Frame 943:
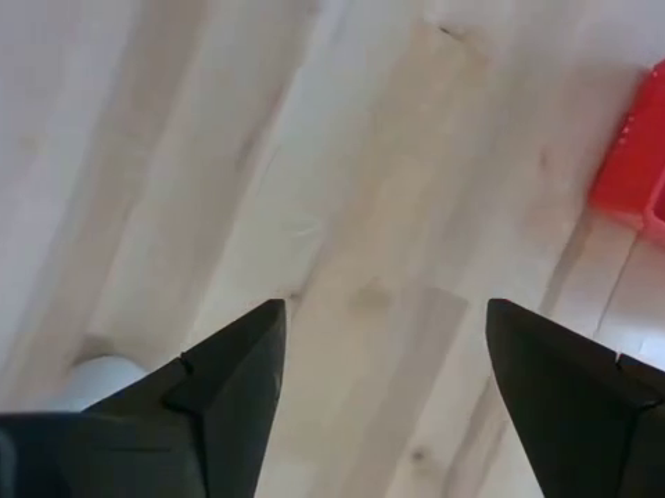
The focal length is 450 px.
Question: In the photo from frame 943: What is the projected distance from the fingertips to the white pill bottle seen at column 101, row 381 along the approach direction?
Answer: The axial distance from the jaws to the white pill bottle seen at column 101, row 381 is 64 mm.

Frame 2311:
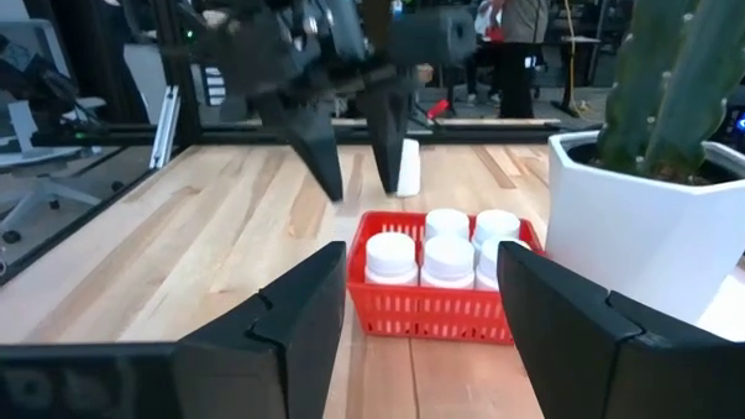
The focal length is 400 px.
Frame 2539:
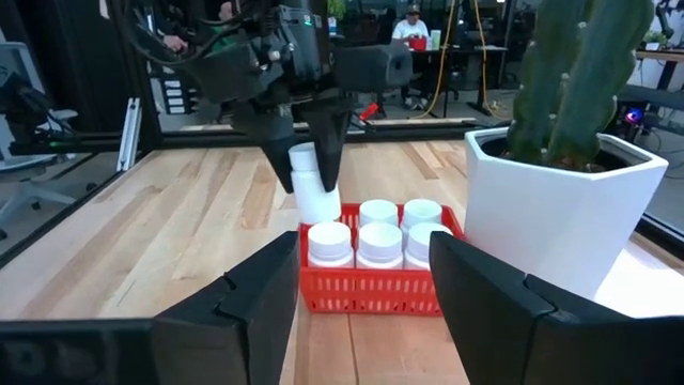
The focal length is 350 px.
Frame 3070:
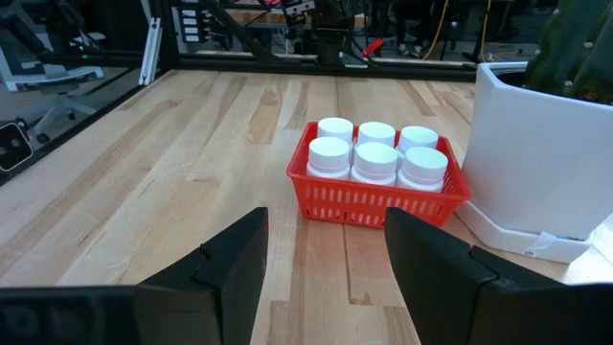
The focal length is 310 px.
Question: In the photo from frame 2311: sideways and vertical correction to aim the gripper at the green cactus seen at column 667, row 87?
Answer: In the wrist camera view, aligning the jaws with the green cactus seen at column 667, row 87 takes a move of 153 mm to the right and 33 mm up.

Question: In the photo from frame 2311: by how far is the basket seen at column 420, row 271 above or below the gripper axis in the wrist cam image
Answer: For the arm to point straight at the basket seen at column 420, row 271, its up/down shift in the gripper's own frame is 99 mm down.

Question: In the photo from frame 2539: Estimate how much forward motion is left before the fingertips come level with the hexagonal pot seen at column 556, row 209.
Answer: Along where the gripper points, the separation between its tips and the hexagonal pot seen at column 556, row 209 is 130 mm.

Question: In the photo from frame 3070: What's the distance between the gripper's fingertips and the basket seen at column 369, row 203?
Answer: From the end effector fingertips to the basket seen at column 369, row 203 it is 166 mm.

